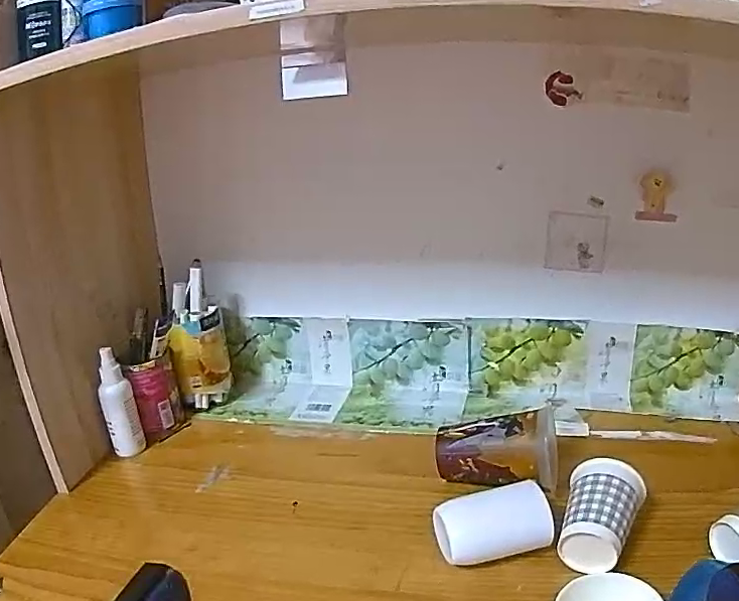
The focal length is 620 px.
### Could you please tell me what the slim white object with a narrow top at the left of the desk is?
It is a white bottle with a narrow top.

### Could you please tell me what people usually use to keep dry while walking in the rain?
An umbrella or a raincoat

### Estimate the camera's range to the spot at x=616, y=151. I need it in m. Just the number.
0.651

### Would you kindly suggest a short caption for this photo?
Cluttered wooden desk beneath a shelf

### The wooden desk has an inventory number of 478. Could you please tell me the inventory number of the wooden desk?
The wooden desk's inventory number is 478.

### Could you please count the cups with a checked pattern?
Just one

